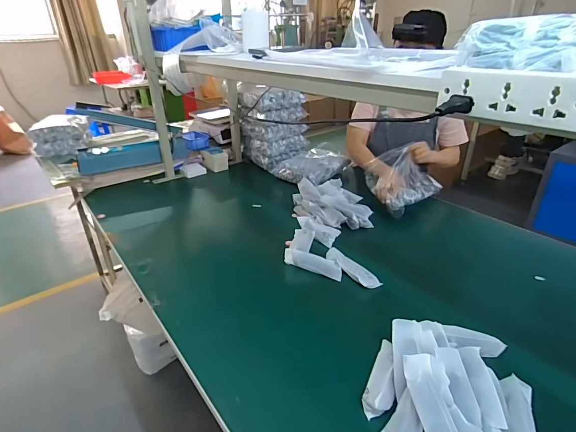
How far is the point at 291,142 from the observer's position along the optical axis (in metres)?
1.510

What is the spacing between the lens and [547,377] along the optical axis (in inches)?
25.93

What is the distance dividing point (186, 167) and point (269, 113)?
441 mm

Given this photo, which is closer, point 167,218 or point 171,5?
point 171,5

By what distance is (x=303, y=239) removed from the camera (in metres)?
0.991

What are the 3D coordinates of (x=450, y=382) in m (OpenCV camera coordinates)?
(0.259, 0.267, 0.564)

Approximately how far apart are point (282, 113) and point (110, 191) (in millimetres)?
767

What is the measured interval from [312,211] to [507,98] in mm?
754

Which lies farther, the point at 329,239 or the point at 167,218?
the point at 167,218

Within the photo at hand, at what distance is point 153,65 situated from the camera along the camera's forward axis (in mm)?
1226

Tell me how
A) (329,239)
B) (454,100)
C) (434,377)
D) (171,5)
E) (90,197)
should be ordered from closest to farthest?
(454,100) → (434,377) → (329,239) → (171,5) → (90,197)

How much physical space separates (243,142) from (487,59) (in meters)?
1.263

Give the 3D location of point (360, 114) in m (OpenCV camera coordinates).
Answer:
(0.287, -0.406, 1.393)

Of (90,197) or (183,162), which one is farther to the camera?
(183,162)

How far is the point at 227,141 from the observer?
1600mm

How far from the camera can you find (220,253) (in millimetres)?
1548

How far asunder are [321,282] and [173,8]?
1.069 meters

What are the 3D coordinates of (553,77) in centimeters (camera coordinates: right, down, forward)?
(26.7, -13.9, 35.7)

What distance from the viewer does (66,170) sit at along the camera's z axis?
137.2 cm

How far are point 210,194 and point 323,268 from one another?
0.806 m

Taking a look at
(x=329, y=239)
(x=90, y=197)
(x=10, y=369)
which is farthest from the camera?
(x=10, y=369)

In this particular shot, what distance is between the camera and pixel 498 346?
2.131 ft

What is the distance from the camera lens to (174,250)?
4.910 feet
